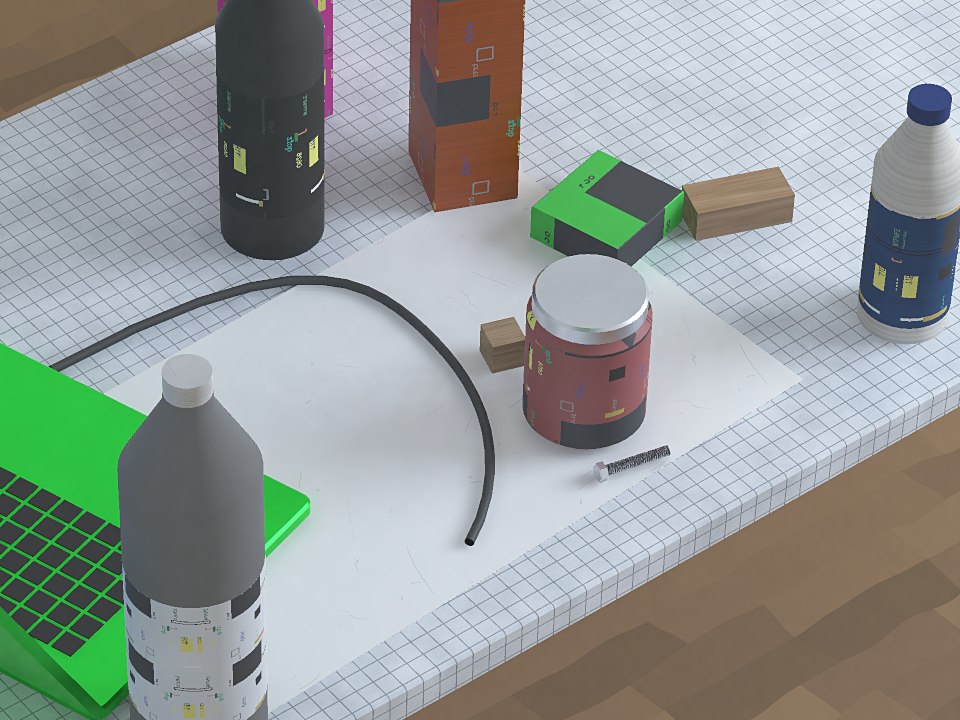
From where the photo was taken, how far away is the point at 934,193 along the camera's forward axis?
2792mm

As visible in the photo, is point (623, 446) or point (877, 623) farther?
point (877, 623)

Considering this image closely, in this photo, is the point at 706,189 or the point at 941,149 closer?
the point at 941,149

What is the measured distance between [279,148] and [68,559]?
0.356 meters

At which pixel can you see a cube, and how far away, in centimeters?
(502,344), 283.7 centimeters

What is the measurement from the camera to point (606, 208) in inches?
115.73

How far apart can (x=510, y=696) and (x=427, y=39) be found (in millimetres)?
1014

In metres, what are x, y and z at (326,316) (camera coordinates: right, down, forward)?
(-0.109, -0.031, 2.892)

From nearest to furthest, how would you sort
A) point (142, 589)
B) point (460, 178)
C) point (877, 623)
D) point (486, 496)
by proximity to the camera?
point (142, 589) → point (486, 496) → point (460, 178) → point (877, 623)

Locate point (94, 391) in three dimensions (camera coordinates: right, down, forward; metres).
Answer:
(-0.267, 0.022, 2.812)

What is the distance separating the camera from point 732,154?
303.6 centimetres

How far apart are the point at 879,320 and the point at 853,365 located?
39 mm

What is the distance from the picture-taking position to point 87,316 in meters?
2.887

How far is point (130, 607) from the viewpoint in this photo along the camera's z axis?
8.193 ft

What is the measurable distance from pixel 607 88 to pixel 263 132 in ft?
1.135

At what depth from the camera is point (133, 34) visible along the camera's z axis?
446.3cm

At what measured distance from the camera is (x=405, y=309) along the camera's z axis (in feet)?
9.479

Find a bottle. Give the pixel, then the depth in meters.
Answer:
(193, 557), 2.436 meters

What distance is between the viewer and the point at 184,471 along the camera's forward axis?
240.5cm
